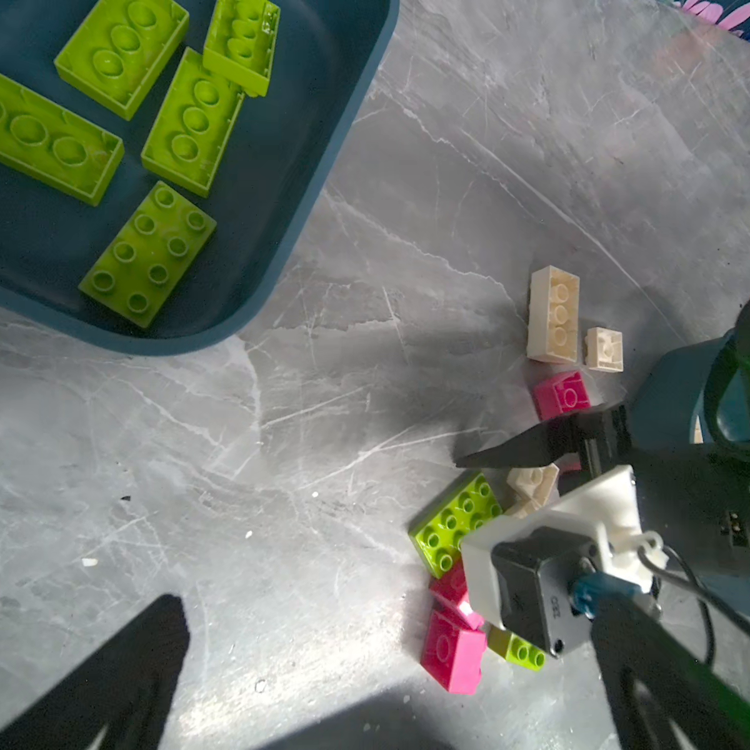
1. Along the tool's pointing axis, how far past the tip is the small green brick located at x=437, y=535, in cm?
13.4
2. Along the tool's pointing axis, how far past the tip is the pink square located at x=454, y=647, in cm?
9.3
3. Sideways move to line up with the pink square located at x=454, y=647, please. In cm, please. Positive means right.
+3.5
4. Along the tool's up/down axis, how far is the pink square located at x=454, y=647 from the gripper's pointing line, in cm? Positive means up.
-15.5
